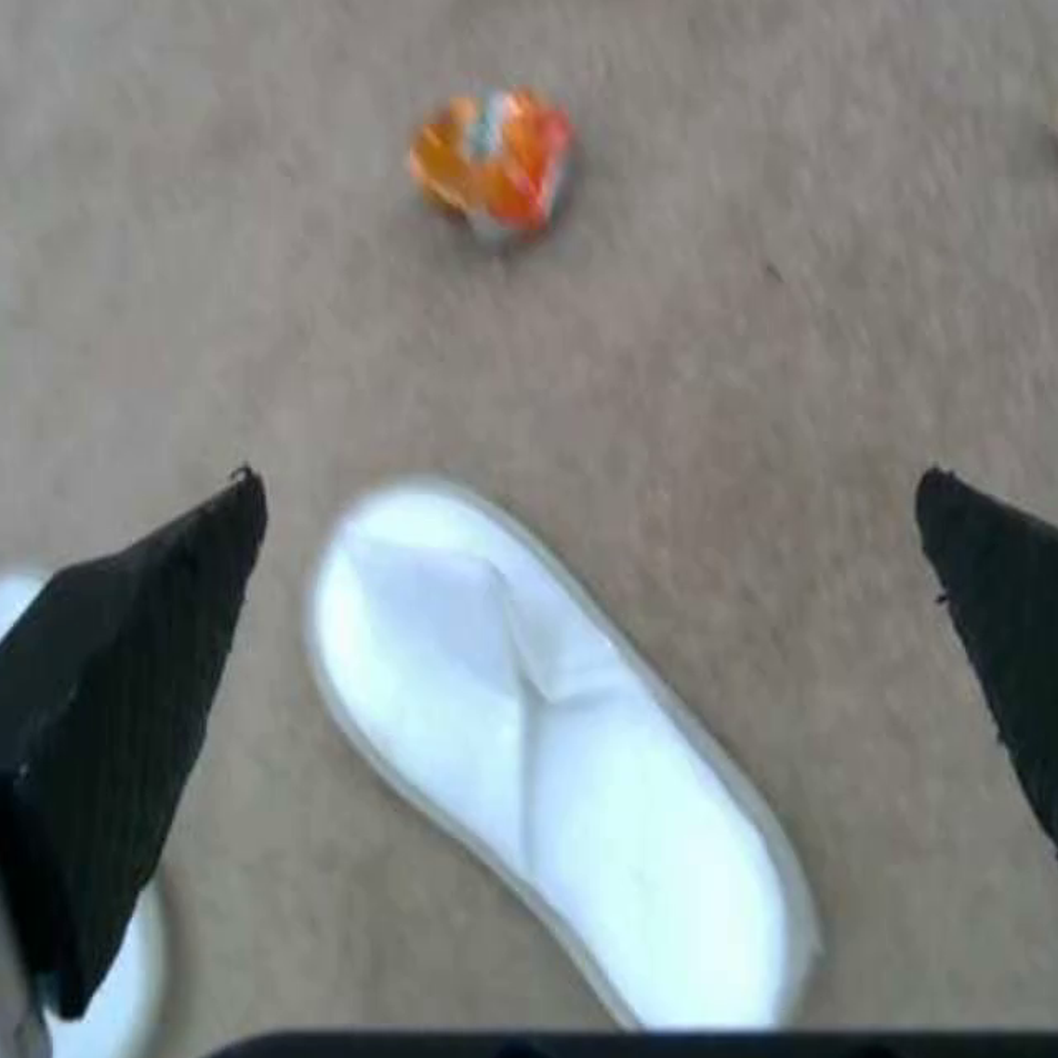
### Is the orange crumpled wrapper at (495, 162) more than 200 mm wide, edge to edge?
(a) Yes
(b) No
b

